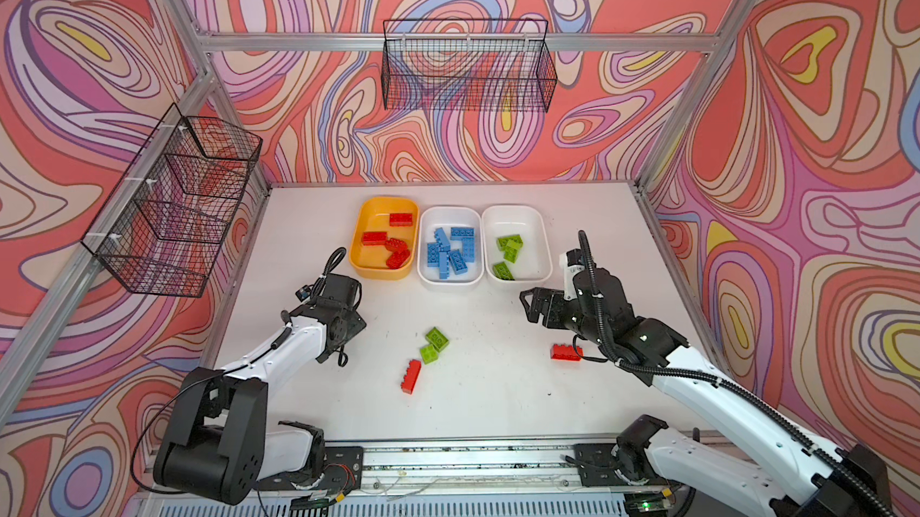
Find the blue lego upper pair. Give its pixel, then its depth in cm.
(442, 239), 107.8 cm
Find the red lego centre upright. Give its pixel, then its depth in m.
(394, 220), 1.119 m
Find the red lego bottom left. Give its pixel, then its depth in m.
(411, 373), 0.842 m
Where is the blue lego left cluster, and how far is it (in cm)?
(432, 250), 105.0 cm
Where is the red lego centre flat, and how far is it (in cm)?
(399, 253), 103.5 cm
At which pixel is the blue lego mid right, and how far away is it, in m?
(456, 233), 1.088 m
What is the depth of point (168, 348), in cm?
83.5
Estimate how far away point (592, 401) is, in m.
0.830
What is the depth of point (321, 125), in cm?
112.9
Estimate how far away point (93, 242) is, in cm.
63.0
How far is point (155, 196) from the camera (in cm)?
75.2
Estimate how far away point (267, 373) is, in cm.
47.9
